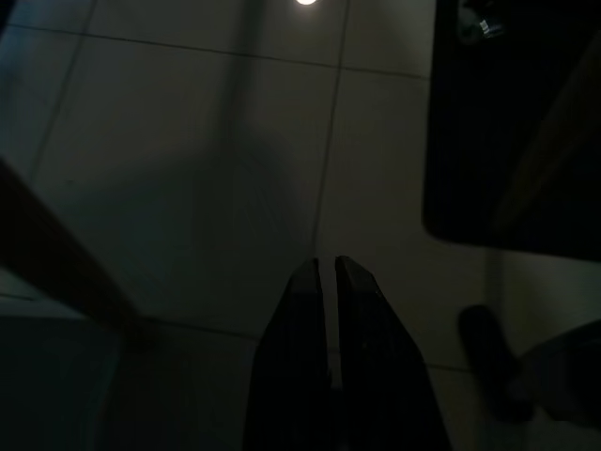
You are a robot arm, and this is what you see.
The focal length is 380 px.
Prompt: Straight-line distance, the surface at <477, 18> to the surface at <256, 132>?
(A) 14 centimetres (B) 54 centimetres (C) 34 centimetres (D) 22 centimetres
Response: B

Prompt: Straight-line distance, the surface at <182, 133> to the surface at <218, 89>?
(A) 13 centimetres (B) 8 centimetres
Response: A

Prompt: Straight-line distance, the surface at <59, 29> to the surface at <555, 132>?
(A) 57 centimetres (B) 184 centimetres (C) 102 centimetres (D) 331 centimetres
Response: C

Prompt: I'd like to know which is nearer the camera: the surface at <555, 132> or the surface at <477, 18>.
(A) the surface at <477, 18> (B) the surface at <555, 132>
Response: B

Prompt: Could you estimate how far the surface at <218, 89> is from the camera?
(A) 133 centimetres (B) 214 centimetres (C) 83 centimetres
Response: C

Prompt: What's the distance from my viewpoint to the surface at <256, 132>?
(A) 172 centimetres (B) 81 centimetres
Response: B

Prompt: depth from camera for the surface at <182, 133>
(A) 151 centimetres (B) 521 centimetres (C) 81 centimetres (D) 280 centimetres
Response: C

